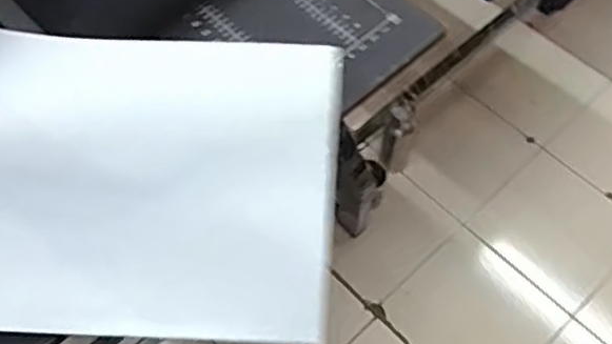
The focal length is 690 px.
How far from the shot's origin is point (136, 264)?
674 mm

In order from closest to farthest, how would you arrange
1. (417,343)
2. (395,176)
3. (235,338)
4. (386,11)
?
(235,338)
(386,11)
(417,343)
(395,176)

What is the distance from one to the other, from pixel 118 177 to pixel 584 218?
4.449ft

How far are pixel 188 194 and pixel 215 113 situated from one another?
8.7 cm

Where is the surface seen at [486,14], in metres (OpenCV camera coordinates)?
(0.555, -0.488, 2.141)

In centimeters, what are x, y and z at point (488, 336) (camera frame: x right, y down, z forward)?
(41.2, 37.2, 160.2)

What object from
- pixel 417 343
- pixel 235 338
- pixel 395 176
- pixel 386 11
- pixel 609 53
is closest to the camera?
pixel 235 338

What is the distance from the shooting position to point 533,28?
2.082 meters

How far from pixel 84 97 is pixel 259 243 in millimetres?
233

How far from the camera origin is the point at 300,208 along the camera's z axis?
69.1 cm

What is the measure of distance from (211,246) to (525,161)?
1294mm

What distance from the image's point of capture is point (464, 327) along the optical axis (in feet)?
5.308

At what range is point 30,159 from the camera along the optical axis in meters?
0.676

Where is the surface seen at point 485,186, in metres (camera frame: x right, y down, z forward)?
(0.453, 0.037, 1.778)

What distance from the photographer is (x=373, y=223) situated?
5.687ft

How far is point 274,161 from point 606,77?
159.3 centimetres

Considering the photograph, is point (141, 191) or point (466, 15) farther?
point (466, 15)

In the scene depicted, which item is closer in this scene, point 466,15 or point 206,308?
point 206,308

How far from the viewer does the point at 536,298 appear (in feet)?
5.434

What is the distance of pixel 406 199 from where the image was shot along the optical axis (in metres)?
1.771

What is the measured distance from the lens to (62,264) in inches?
26.17

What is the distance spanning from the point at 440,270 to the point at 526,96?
1.730 ft

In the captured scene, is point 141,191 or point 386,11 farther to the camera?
point 386,11
